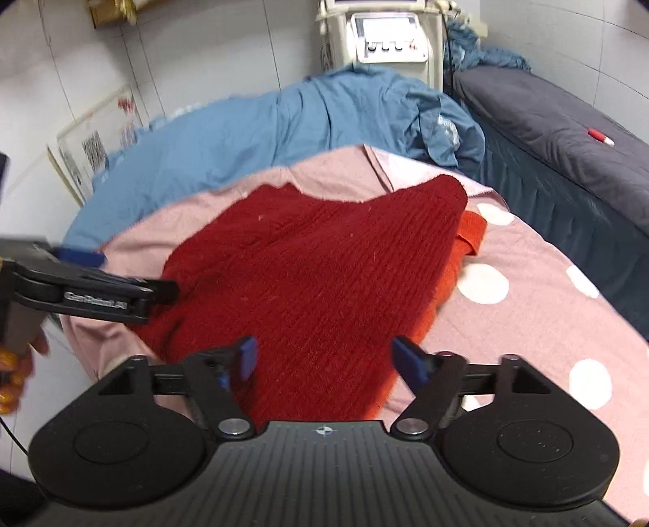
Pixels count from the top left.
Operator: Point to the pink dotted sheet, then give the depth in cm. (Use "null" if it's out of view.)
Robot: x=527, y=259, 38 centimeters
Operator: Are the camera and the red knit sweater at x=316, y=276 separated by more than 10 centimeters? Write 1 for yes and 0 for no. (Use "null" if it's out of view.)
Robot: 1
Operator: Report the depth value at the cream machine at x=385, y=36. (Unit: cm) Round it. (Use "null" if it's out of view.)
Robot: The cream machine at x=385, y=36 is at a depth of 79 centimeters.
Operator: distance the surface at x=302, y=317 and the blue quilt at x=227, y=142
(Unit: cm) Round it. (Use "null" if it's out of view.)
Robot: The distance from the surface at x=302, y=317 to the blue quilt at x=227, y=142 is 40 centimeters.
